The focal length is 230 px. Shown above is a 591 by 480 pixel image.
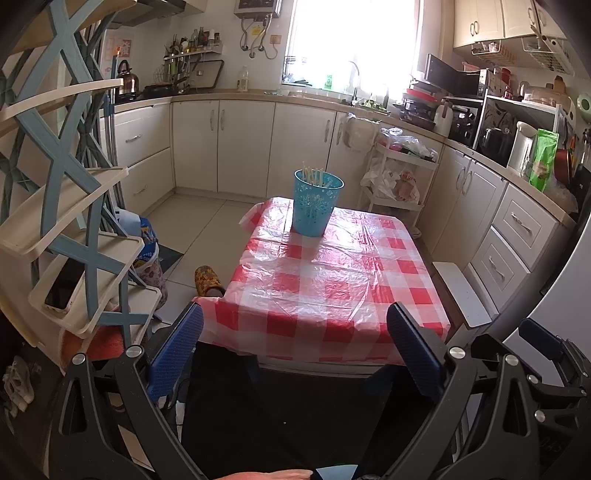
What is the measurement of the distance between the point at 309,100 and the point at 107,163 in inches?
46.91

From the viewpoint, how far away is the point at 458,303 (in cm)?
70.9

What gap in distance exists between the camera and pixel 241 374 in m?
0.384

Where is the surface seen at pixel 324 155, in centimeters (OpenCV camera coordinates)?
(19.2, -53.9, 136.5)

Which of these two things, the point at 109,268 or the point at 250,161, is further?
the point at 250,161

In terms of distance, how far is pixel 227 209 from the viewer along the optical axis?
1.532 meters

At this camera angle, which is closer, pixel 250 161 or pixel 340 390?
pixel 340 390

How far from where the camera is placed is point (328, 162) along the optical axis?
1.388 metres

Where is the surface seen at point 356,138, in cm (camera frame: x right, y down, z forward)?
(35.3, -57.3, 115.5)

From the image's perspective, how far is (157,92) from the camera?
123.1 cm

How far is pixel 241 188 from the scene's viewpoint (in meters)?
1.569

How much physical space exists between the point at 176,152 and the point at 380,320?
1.653 m

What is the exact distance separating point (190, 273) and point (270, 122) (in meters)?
0.997

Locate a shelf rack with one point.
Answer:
[74,229]

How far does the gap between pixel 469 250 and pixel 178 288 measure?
1.429 metres

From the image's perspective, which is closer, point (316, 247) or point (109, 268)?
point (109, 268)

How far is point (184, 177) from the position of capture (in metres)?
1.538

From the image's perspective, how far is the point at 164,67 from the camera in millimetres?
1297
